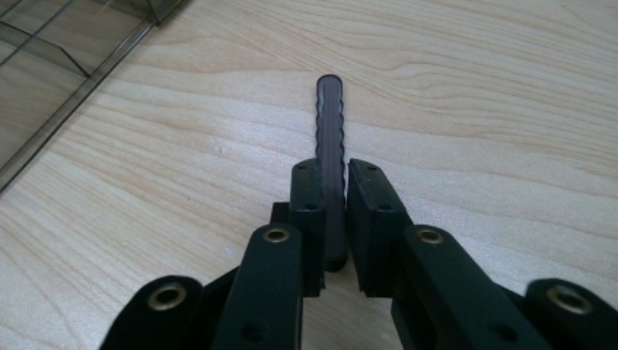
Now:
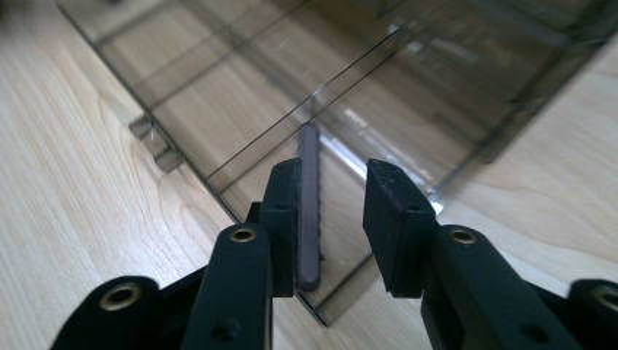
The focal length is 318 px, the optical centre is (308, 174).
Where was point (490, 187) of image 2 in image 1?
[166, 45]
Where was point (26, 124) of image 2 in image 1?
out of view
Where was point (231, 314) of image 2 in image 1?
on the gripper
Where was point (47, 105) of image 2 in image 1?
out of view
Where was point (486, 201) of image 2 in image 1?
[160, 57]
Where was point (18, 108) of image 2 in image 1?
out of view
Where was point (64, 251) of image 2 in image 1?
out of view
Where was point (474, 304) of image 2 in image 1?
on the gripper
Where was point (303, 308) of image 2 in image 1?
out of view
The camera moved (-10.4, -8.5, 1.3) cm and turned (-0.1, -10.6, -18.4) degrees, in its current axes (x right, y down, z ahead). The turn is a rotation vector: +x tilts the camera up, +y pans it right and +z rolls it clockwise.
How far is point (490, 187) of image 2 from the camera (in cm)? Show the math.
In image 1: (166, 45)
Lens distortion: small
Without the rotation = (166, 45) rotated by (0.1, 10.6, 18.4) degrees = (275, 23)
Parallax in x = 275 - 490 = -215 px
Pixels from centre = 275 - 308 = -33 px
Depth = (focal length · move right - pixels from centre · move ahead) / parallax = (318 · (-10.4) - (-33) · 1.3) / (-215) = (-3307.2 - (-42.9)) / (-215) = -3264.3 / (-215) = 15.2 cm
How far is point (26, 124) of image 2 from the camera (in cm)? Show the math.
In image 1: out of view, so can't triangulate
Estimated depth ≈ 18.3 cm
